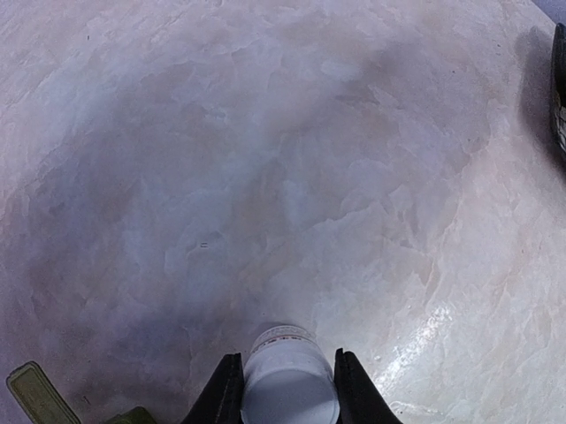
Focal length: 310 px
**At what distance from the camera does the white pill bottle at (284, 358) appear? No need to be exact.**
around 9 centimeters

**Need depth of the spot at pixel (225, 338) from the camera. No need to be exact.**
around 13 centimeters

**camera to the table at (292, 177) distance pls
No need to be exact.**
around 15 centimeters

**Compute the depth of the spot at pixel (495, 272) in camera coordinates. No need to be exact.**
around 15 centimeters

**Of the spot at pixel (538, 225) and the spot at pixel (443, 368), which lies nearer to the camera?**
the spot at pixel (443, 368)

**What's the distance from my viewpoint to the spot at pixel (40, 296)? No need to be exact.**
around 13 centimeters

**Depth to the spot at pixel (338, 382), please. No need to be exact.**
around 8 centimeters

